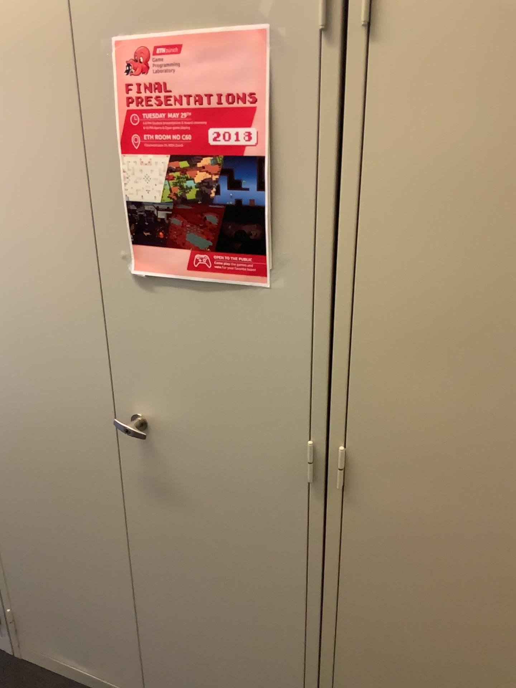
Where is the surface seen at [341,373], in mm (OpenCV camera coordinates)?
(154, 68, 1037)

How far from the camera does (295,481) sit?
45.7 inches

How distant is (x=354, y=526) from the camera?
3.72 ft

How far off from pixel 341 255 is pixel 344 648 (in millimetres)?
869

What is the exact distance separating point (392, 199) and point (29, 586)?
151 cm

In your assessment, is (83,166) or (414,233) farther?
(83,166)

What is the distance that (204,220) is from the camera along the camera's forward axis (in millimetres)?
1042

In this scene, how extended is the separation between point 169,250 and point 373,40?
50 centimetres

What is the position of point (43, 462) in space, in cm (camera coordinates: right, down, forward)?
(-55, 32, 147)

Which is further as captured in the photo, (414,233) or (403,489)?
(403,489)

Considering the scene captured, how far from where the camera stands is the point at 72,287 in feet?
4.06

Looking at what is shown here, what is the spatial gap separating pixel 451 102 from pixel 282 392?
22.7 inches

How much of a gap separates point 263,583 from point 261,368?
53 centimetres

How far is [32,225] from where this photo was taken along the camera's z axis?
1.23 metres

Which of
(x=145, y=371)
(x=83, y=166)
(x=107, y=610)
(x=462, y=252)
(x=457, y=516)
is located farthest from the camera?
(x=107, y=610)

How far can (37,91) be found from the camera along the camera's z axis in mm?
1109

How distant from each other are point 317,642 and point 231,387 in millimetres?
621

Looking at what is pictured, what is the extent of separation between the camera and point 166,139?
3.34 ft

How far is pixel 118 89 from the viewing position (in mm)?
1029

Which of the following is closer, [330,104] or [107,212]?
[330,104]

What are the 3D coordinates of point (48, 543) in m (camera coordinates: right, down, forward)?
(-0.57, 0.57, 1.57)

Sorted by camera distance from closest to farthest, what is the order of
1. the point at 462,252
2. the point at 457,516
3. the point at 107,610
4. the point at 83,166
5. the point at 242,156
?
1. the point at 462,252
2. the point at 242,156
3. the point at 457,516
4. the point at 83,166
5. the point at 107,610

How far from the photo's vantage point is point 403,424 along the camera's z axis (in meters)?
1.02
